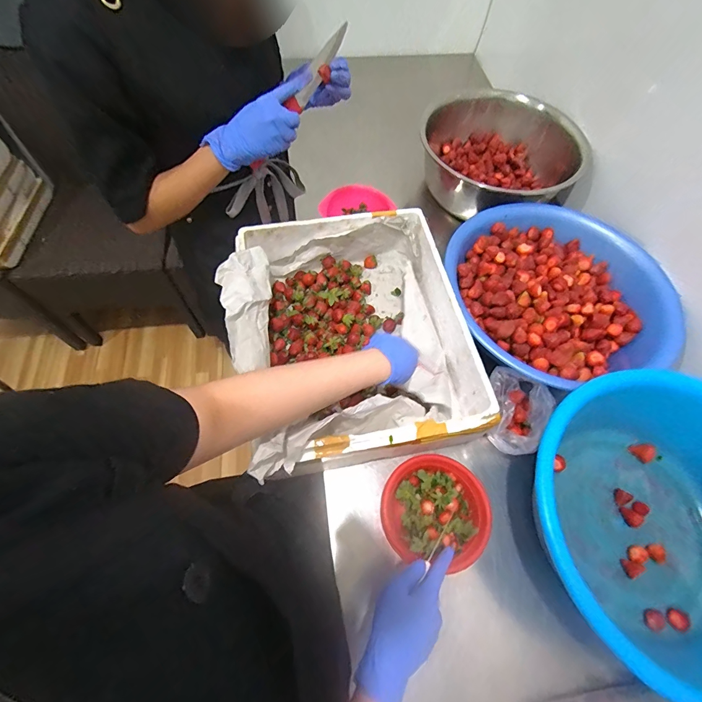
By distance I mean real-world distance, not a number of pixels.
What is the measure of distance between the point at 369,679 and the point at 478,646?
0.238 meters

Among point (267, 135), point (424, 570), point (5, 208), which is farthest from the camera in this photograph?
point (5, 208)

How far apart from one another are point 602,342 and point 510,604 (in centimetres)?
46.9

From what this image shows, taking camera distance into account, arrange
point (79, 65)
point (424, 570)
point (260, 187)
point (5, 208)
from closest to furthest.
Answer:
point (424, 570) < point (260, 187) < point (79, 65) < point (5, 208)

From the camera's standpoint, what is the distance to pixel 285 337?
26.38 inches

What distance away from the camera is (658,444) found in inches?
23.15

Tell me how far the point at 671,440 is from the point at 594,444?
108mm

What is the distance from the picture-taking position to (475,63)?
1225 millimetres

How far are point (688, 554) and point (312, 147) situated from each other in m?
1.160

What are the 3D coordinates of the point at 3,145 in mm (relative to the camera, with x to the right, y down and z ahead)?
(-930, -551, 981)

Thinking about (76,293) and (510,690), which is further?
(76,293)

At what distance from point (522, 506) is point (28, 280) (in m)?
1.411

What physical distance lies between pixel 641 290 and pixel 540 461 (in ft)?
1.382

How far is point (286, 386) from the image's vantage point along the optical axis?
0.412m

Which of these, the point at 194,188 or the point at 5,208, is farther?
the point at 5,208

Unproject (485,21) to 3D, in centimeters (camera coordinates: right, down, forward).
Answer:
(40.3, -98.7, 109.8)

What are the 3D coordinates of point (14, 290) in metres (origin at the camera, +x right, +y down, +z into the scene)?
(-1.026, -0.186, 1.119)

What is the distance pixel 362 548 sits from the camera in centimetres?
56.3

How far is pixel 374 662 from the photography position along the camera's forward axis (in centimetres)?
36.7

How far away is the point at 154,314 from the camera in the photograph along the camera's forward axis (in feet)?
4.699

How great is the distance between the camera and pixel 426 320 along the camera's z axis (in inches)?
25.58

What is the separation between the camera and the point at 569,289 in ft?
2.170
